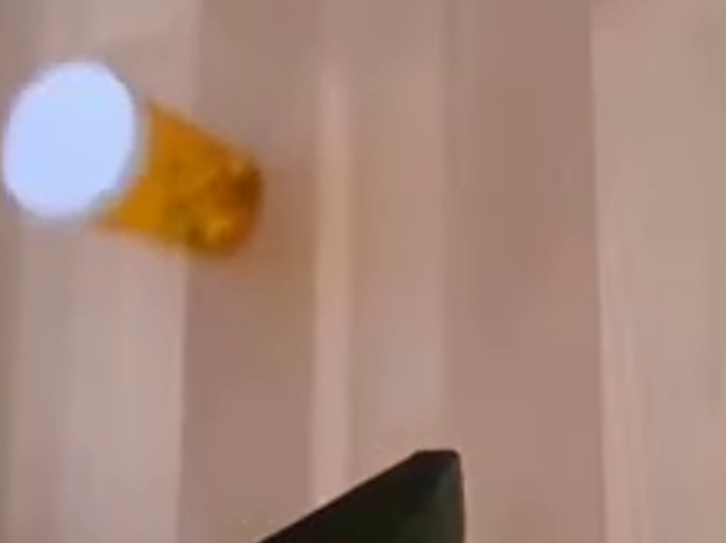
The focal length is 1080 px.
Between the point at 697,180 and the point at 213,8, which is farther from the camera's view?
the point at 213,8

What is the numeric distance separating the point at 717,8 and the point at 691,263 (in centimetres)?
7.9

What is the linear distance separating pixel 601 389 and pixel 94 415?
0.571ft

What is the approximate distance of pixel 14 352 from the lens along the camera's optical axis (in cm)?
40.2

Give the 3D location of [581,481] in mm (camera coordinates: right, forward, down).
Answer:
(62, 299, 60)

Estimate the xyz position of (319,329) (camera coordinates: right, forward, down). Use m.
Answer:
(-0.012, 0.349, 0.018)

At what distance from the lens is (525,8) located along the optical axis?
1.118 feet

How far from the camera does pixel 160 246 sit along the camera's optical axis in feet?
1.260

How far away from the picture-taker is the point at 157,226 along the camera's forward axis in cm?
34.4

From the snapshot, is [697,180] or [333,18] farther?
[333,18]

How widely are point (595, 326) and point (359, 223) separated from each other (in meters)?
0.086

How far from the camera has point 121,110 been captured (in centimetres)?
31.8

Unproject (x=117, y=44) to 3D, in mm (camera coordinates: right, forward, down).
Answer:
(-84, 413, -80)

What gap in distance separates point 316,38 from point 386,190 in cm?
6.2

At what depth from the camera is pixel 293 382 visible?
0.349 metres

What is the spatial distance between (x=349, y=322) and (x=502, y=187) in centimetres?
6.4

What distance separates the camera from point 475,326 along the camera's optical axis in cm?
32.4

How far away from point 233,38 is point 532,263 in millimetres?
139

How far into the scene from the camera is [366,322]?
34.2 centimetres

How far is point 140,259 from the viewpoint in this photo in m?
0.387
